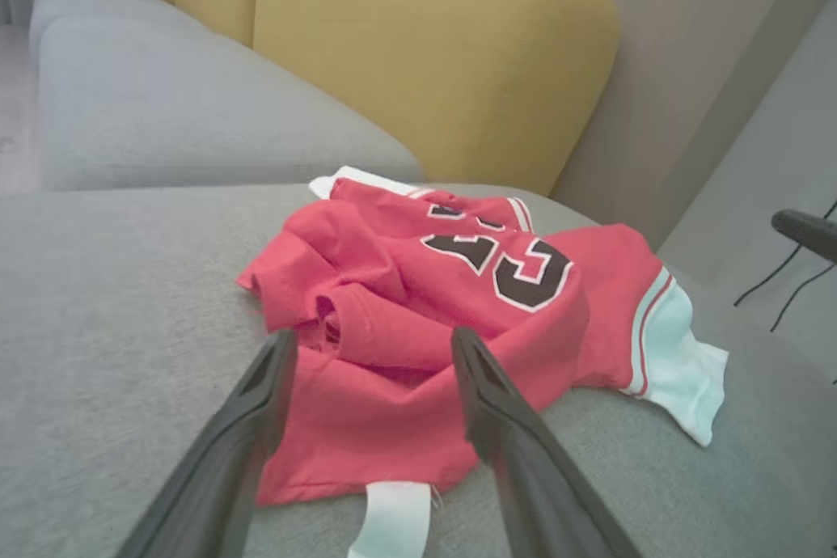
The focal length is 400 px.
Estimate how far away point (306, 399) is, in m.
0.150
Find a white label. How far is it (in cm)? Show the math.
Location: (391, 526)
Endpoints: (361, 528), (426, 542)
Size in the image = √((426 − 361)² + (542 − 528)²) = 66 px
Physical size ≈ 2.4 cm
Depth = focal length × physical size ÷ size in the image = 400 × 2.4 ÷ 66 = 14.5 cm
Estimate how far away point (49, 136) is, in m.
0.481
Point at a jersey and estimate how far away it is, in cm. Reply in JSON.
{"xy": [436, 324], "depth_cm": 18.7}
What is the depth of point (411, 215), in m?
0.277
